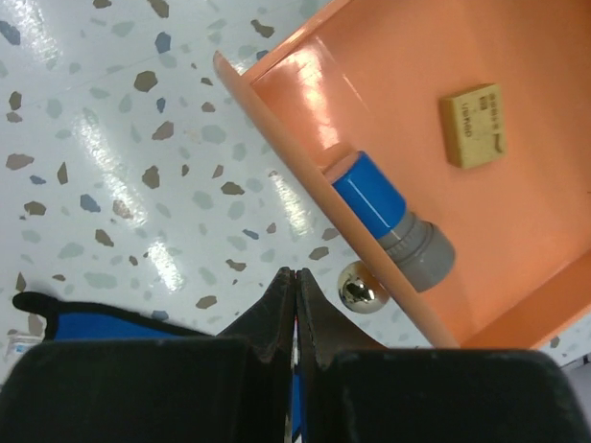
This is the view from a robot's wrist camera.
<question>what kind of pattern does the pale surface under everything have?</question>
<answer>scattered brown and grey speckles</answer>
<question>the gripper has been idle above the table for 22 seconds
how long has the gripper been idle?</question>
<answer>22 seconds</answer>
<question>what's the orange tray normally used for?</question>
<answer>it's used for holding small items and keeping them together.</answer>
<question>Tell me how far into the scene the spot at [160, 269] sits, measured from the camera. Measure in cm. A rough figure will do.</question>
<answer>35 cm</answer>
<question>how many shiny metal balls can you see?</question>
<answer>just one</answer>
